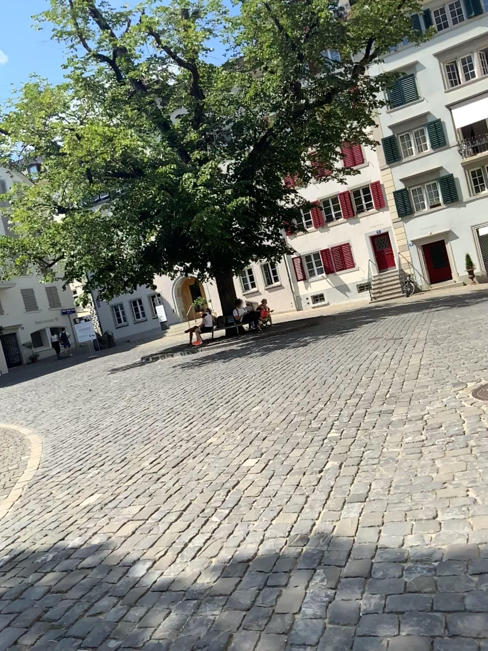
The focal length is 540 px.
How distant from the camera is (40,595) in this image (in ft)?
9.86

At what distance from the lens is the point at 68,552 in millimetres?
3453

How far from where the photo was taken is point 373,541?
2789mm

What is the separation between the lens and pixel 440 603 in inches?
86.4

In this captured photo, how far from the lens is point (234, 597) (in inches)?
102

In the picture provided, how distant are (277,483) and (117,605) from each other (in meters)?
1.45

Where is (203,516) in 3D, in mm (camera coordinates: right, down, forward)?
(-276, 1279, 3613)

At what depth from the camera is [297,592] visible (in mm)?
2500

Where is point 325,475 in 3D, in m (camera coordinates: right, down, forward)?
(0.56, 1.07, 3.82)

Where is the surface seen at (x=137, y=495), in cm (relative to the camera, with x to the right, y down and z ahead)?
(-85, 136, 428)

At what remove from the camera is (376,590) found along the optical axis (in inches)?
93.3

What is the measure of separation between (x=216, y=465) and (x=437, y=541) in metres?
2.29

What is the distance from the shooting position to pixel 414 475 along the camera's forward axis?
3486mm

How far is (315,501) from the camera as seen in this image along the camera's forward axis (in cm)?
344
